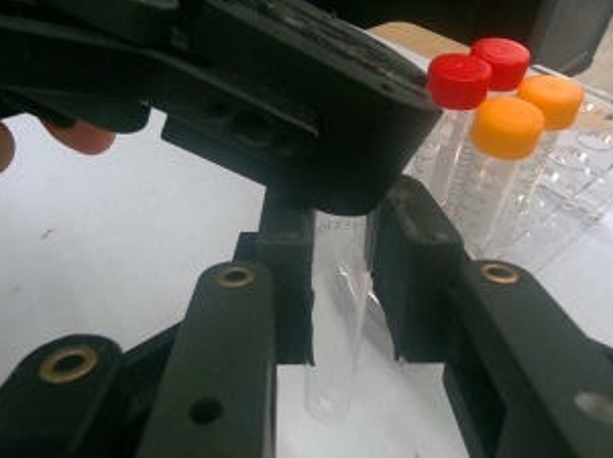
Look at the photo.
Camera-to-red cap located at (461, 72) range, in cm? Round it. Just the number.
Answer:
14
Is the orange cap located at (508, 119)'s width bigger than 5 centimetres? (Y/N)
Answer:
N.
Where along the depth axis is the orange cap located at (508, 119), counting from the camera, in cm? Round it. Just the number.
Answer:
14
